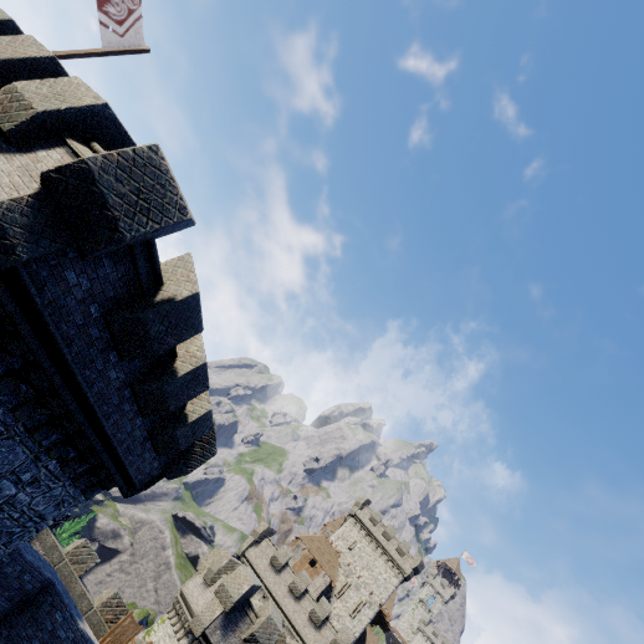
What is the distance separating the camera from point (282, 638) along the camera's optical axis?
25.2m

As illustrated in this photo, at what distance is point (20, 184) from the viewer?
6227 mm

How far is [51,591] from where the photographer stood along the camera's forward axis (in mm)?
15762

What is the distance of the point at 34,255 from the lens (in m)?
5.91

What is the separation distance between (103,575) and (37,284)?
8681 centimetres

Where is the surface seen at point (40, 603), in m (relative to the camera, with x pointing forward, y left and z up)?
(15.53, 10.86, -10.83)

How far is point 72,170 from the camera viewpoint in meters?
6.00

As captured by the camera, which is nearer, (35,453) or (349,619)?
(35,453)

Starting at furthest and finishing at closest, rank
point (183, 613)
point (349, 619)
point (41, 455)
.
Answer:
point (349, 619), point (183, 613), point (41, 455)

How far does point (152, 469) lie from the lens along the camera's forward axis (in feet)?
42.9

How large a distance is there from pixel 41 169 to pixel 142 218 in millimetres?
1918

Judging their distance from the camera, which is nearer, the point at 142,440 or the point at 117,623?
the point at 142,440

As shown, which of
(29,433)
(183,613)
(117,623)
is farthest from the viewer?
(183,613)

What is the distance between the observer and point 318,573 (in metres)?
50.1

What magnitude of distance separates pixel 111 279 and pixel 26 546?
45.5 feet

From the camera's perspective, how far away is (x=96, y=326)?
7.73 m

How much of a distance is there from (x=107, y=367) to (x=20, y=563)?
37.2 ft

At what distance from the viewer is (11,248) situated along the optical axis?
5.77 metres

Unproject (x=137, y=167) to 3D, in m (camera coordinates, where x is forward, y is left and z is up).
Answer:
(6.44, 3.02, 2.53)

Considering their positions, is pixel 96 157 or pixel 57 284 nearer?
pixel 96 157

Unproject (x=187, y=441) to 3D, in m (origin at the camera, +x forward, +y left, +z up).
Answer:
(12.36, 4.18, -3.69)

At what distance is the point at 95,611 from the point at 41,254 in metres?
21.1

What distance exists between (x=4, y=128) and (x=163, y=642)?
86.5 feet
